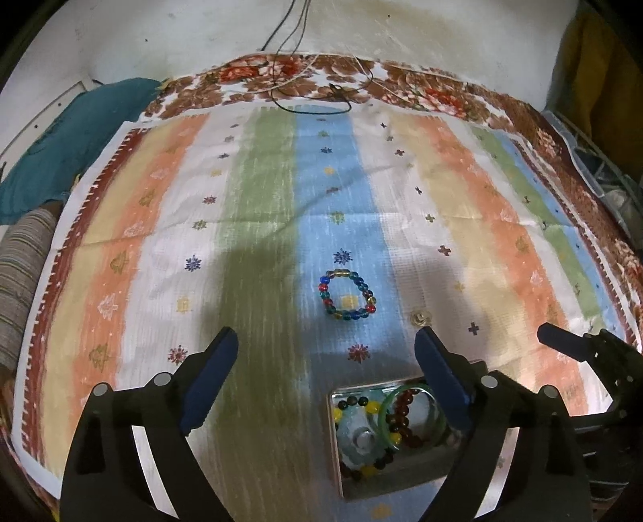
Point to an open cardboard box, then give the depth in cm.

not in view

Depth to the point at x=243, y=227, please.

31.1 centimeters

What's the distance from my viewpoint to the point at x=154, y=130?

46.2 centimeters

Where in the image do you see the floral brown sheet, and how far from the camera (in cm)?

x=434, y=94, 61.8 centimeters

